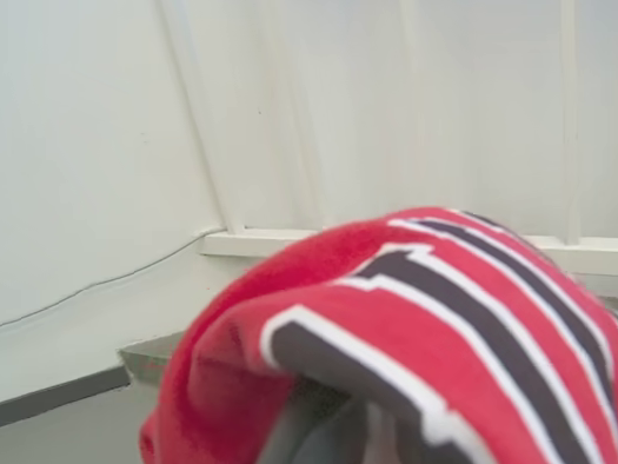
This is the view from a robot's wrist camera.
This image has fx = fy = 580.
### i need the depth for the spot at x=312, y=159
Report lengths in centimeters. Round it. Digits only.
91

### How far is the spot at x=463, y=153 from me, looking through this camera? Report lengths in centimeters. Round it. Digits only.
102

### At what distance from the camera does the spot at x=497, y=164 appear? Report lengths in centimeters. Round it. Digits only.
100

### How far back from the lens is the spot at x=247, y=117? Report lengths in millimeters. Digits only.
1029

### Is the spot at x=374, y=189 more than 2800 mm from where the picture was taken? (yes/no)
no

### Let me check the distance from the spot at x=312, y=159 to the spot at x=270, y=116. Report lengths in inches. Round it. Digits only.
7

